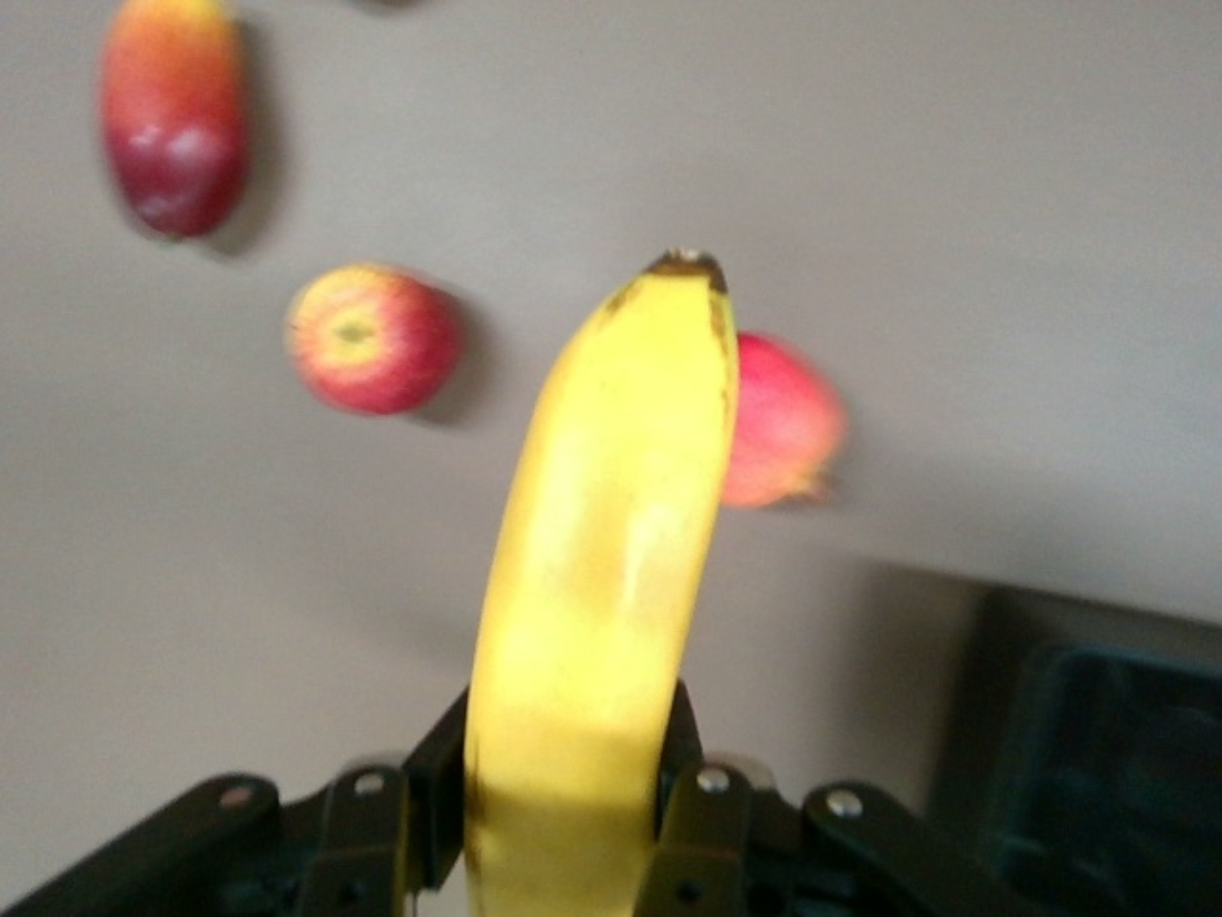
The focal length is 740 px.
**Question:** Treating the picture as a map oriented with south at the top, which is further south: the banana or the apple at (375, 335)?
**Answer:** The apple.

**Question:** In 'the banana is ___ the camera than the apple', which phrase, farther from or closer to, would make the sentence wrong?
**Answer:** Farther from.

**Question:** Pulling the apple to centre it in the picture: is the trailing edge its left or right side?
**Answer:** Left.

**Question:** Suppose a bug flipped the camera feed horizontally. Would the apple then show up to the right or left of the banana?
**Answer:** Right.

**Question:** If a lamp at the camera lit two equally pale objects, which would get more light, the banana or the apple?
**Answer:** The banana.

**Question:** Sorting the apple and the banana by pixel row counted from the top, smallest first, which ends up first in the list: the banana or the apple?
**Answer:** The apple.

